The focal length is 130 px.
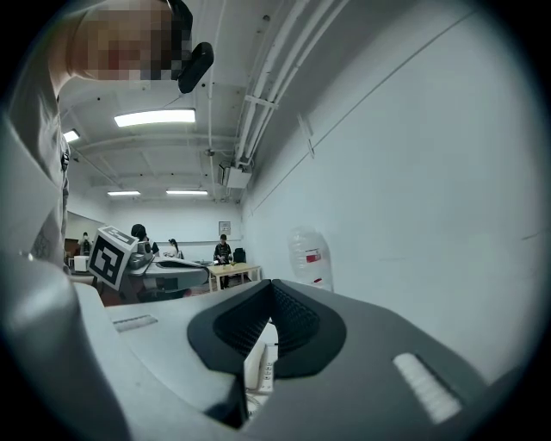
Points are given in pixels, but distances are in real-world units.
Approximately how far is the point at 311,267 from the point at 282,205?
1.055m

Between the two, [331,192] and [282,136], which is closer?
[331,192]

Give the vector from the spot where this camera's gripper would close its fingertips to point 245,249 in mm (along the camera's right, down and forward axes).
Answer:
(-991, 1104, 4447)

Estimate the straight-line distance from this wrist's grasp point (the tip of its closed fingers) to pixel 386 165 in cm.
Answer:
90.6

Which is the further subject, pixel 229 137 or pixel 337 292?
pixel 229 137

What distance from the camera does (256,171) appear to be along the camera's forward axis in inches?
126.27

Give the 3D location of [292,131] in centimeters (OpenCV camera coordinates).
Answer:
(25.5, -116.3, 156.1)

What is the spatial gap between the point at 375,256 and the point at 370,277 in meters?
0.152

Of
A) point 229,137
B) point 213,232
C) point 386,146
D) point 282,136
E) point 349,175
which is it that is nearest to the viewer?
point 386,146

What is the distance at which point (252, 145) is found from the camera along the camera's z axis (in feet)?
6.092

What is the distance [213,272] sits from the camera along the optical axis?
2.339 m

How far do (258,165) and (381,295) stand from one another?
311.3 centimetres

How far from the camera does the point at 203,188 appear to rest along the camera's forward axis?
4.053 metres

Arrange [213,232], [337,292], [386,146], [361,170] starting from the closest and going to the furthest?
1. [386,146]
2. [361,170]
3. [337,292]
4. [213,232]

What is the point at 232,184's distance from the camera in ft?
10.701

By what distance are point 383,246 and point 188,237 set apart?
17.528ft

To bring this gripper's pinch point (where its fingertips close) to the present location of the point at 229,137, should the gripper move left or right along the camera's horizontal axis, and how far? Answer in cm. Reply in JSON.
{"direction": "left", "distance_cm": 91.3}

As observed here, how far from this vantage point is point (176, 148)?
7.240ft

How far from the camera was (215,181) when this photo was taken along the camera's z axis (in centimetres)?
387.6

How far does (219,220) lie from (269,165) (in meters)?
3.411

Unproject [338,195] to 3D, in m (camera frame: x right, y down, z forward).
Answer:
(0.520, -0.177, 0.962)

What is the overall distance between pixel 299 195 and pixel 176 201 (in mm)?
4902

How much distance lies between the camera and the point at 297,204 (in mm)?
1520

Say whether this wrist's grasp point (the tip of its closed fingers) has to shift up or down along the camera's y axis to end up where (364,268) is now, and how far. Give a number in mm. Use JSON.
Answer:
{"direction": "down", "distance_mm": 293}

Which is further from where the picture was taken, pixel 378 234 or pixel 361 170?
pixel 361 170

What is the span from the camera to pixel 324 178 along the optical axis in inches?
43.37

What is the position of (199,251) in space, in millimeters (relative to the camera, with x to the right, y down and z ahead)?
(-2799, 1309, 4437)
